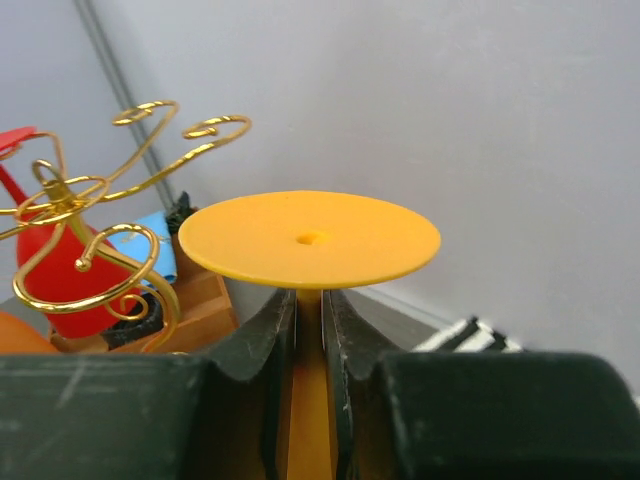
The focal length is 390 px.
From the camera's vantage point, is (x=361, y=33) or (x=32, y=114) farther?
(x=32, y=114)

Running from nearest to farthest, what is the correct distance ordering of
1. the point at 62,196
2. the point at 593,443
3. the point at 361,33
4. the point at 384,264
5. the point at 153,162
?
the point at 593,443
the point at 384,264
the point at 62,196
the point at 361,33
the point at 153,162

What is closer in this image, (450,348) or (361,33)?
(361,33)

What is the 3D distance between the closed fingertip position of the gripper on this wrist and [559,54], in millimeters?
290

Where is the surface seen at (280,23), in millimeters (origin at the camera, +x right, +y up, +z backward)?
(-41, 265, -467)

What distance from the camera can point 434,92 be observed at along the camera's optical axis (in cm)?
38.2

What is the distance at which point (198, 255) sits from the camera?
0.103 meters

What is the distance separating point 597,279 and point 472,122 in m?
0.189

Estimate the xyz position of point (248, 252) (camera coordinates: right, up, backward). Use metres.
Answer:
(-0.018, -0.002, -0.106)

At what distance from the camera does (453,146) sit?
1.305 ft

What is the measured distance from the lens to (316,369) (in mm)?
115

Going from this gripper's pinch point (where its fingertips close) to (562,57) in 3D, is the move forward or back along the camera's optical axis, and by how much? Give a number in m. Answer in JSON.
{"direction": "forward", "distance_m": 0.147}

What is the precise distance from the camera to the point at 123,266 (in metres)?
0.274

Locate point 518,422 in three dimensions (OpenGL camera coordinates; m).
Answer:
(0.016, -0.014, -0.031)

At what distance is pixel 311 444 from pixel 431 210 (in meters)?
0.383

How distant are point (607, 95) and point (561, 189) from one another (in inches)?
3.31

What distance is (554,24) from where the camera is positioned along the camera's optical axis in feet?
0.952

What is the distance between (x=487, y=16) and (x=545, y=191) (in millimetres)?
160

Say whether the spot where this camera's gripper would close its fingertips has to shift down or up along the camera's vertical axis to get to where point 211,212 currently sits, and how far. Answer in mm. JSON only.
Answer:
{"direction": "up", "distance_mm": 28}

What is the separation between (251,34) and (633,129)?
0.431 meters

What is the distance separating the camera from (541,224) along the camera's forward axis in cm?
37.6

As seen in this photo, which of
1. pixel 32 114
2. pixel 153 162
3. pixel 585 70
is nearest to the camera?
pixel 585 70

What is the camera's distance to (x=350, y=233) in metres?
0.121

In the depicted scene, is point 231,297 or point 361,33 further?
point 231,297

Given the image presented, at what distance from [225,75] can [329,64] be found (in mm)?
211

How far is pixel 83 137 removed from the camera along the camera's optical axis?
804mm

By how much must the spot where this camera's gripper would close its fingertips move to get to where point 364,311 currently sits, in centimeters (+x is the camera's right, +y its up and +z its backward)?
(7.3, -7.8, -41.4)
